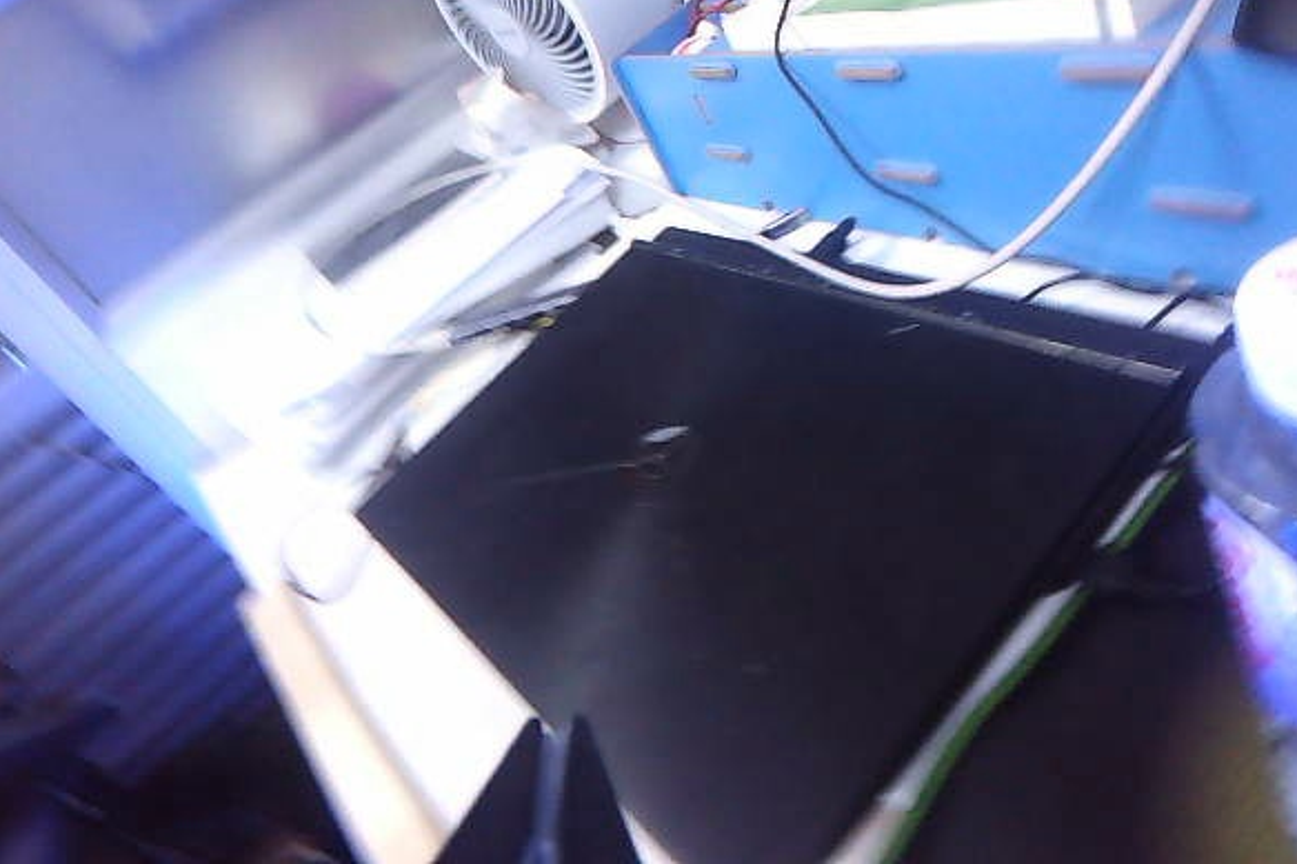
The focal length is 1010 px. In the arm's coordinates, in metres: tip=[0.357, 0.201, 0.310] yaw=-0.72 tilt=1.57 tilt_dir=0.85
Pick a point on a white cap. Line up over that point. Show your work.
White cap: pixel (1289, 307)
Where the gripper would land: below the picture
Offset right in the picture ≈ 0.100 m
Offset up in the picture ≈ 0.081 m
Picture right, in the arm's axes = (cos(yaw), sin(yaw)) = (cos(-0.72), sin(-0.72)) = (0.752, -0.659)
Picture up, in the arm's axes = (-sin(yaw), cos(yaw)) = (0.659, 0.752)
Move = offset right × picture right + offset up × picture up = 0.100 × (0.752, -0.659) + 0.081 × (0.659, 0.752) = (0.129, -0.005) m
Goal = tip + move = (0.357, 0.201) + (0.129, -0.005) = (0.486, 0.196) m
Length of the move = √(0.129² + (-0.005)²) = 0.129 m
Already lined up (within 0.02 m)? 0.129 ≥ 0.02, so no
